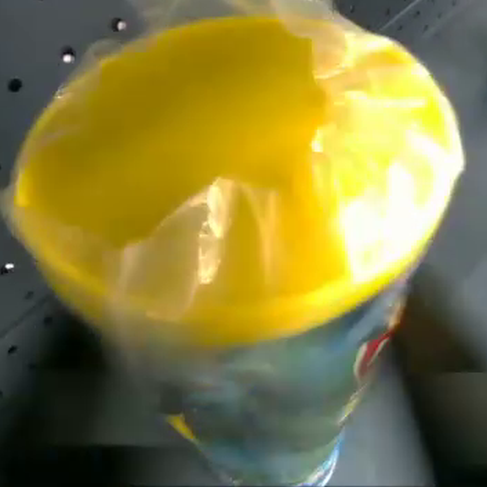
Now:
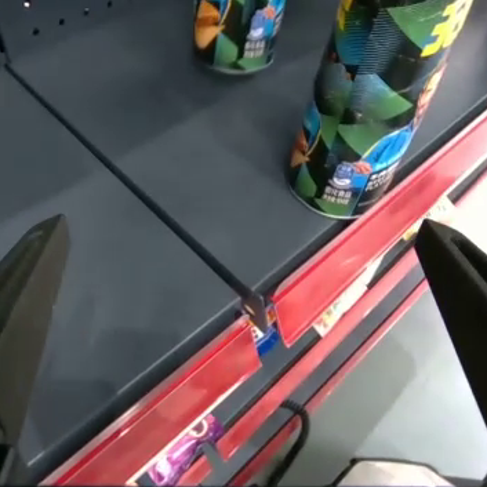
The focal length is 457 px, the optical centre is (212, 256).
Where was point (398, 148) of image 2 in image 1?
out of view
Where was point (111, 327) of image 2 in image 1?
out of view
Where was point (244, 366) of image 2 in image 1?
out of view
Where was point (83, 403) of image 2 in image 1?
out of view
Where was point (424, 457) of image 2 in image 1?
out of view
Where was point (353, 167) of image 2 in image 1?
out of view
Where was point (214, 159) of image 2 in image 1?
out of view
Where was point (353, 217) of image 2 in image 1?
out of view
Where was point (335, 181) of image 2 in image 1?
out of view
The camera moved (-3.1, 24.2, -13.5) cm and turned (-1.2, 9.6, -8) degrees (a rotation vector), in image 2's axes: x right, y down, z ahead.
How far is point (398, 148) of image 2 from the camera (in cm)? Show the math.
Same point in image 1: out of view, so can't triangulate
Depth ≈ 26.3 cm
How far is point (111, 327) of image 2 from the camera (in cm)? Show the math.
Same point in image 1: out of view, so can't triangulate
Depth ≈ 24.6 cm
